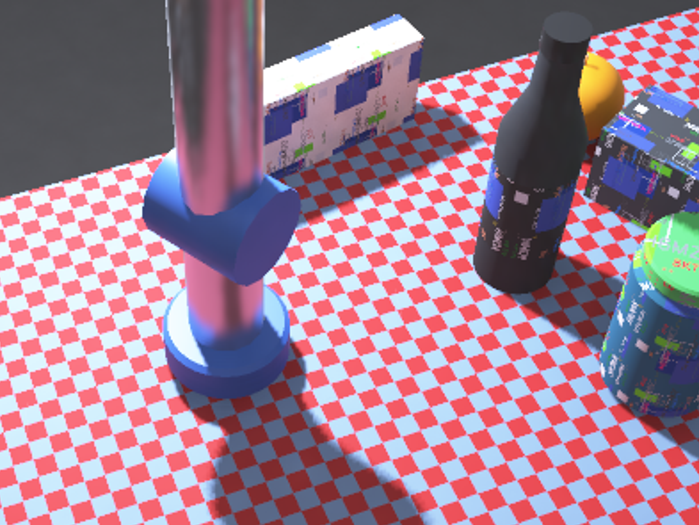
The camera depth at the bottle located at (536, 164) is 84.5 centimeters.
The photo places the surface at (308, 488) at a depth of 83.6 centimeters.
The depth of the box located at (340, 95) is 98.4 centimeters.
Straight-line distance, the bottle located at (536, 164) to the box located at (340, 95): 20.2 centimeters.
The depth of the surface at (690, 323) is 80.2 centimeters.
The camera's distance to the surface at (249, 371) comes out to 85.5 centimeters.
In the real scene, the surface at (678, 308) and the surface at (308, 488) are separated by 26.2 centimeters, point to point.
Along the camera's viewing axis, the surface at (678, 308) is 80.0 centimeters out.
